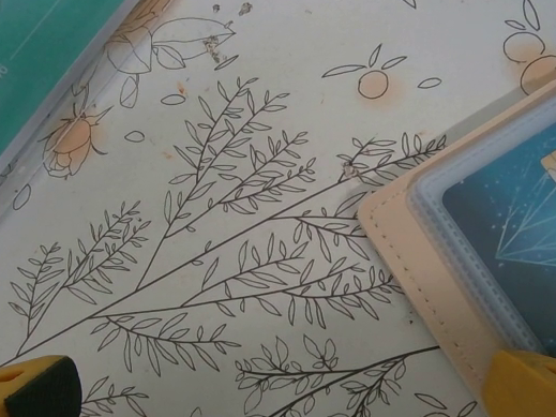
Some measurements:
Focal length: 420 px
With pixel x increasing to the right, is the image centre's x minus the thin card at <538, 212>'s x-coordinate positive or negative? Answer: negative
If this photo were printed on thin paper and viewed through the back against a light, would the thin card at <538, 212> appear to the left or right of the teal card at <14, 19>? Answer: left
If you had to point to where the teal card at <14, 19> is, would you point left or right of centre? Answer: left
